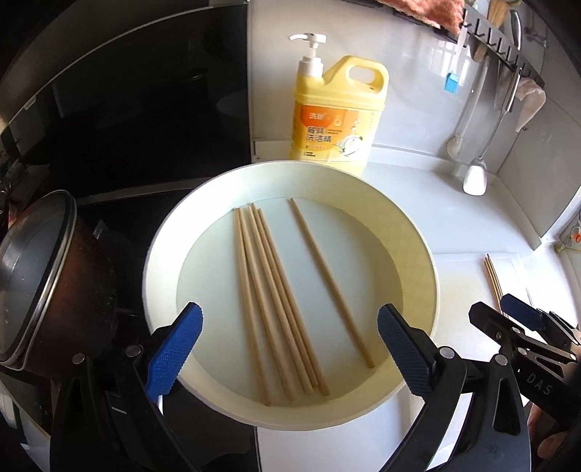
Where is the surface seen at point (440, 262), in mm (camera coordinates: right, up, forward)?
(224, -29, 279)

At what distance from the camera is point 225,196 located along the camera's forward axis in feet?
0.886

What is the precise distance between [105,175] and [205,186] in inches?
10.65

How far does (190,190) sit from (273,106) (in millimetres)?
209

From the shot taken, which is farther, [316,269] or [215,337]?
[316,269]

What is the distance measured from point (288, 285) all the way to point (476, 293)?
0.944 feet

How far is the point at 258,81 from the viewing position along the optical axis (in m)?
0.297

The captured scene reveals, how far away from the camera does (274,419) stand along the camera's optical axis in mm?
123

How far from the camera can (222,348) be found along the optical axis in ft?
0.619

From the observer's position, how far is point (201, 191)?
0.239m

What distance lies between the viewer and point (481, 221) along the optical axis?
1.184 ft

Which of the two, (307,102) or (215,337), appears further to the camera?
(307,102)

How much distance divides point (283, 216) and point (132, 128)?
28.1cm

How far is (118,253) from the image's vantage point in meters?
0.215

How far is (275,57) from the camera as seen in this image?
265 millimetres

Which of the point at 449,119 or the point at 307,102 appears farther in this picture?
the point at 449,119

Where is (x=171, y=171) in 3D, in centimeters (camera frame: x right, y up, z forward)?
(-20.5, 12.2, 33.1)

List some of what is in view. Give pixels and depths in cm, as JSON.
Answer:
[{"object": "white basin", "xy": [415, 234], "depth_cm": 22.2}]
